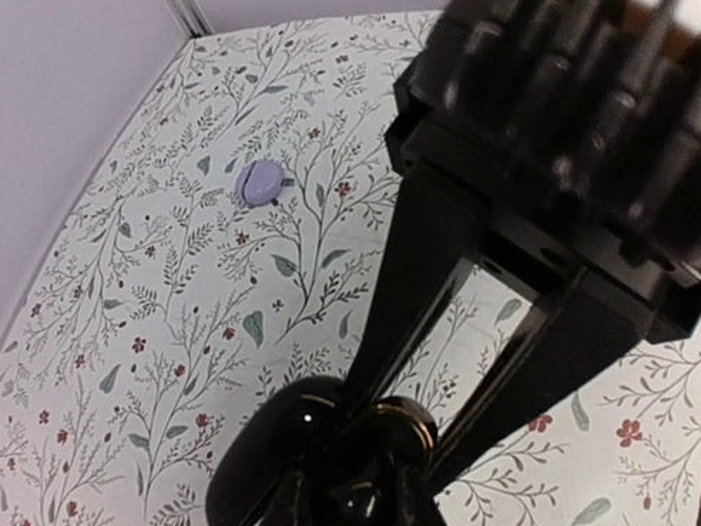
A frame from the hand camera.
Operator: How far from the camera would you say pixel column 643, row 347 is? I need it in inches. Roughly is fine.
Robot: Roughly 12 in from the viewpoint.
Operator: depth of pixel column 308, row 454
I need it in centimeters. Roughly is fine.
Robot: About 10 cm.
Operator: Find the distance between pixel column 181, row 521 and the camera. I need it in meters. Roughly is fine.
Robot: Pixel column 181, row 521 sits about 0.33 m away.
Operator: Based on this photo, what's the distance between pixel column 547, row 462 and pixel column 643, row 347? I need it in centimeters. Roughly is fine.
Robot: My estimate is 10 cm.
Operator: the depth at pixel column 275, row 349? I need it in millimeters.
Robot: Roughly 382 mm.
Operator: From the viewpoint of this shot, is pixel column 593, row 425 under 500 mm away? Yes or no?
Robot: yes
